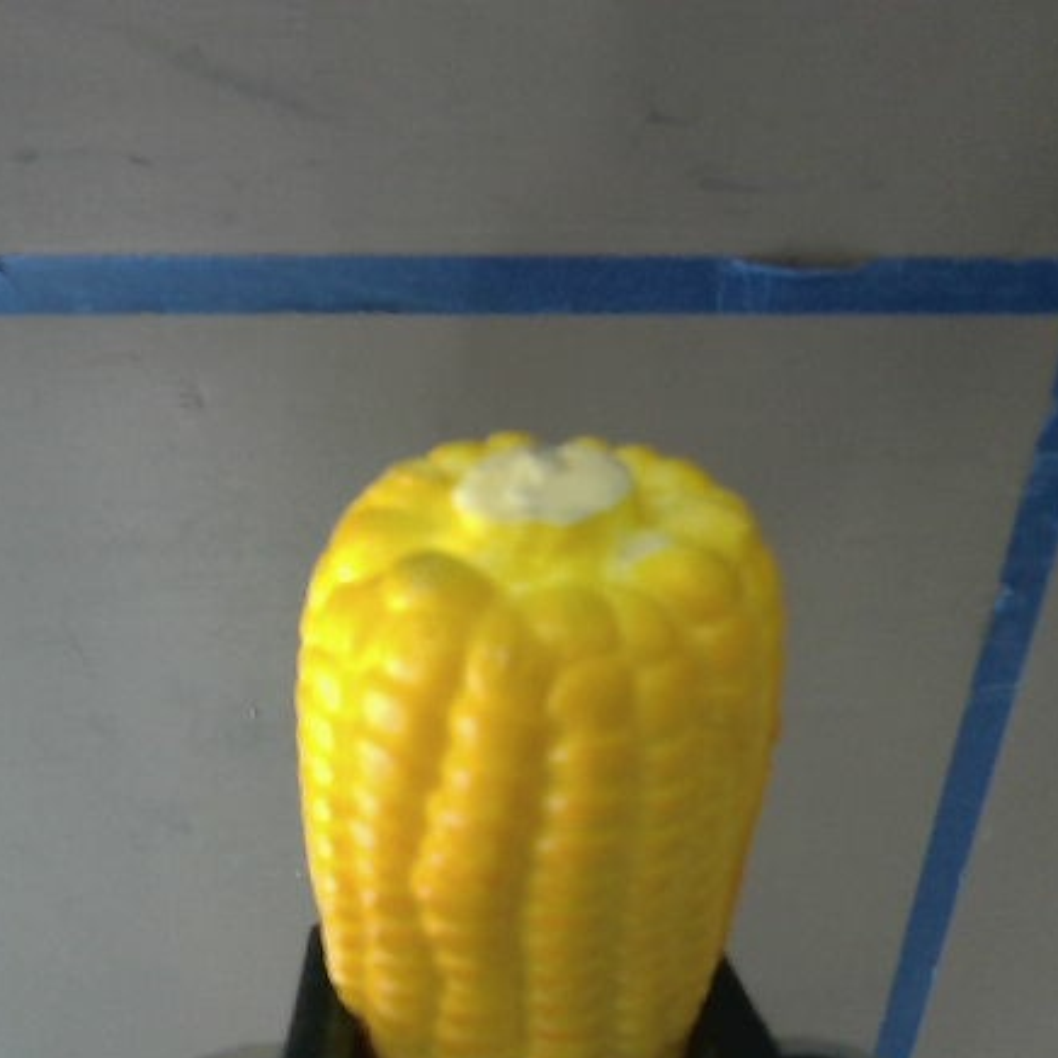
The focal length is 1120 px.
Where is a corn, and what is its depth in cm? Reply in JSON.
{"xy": [539, 692], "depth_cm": 9.9}
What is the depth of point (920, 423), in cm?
20.1
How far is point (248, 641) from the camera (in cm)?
22.1
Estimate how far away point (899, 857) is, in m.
0.248
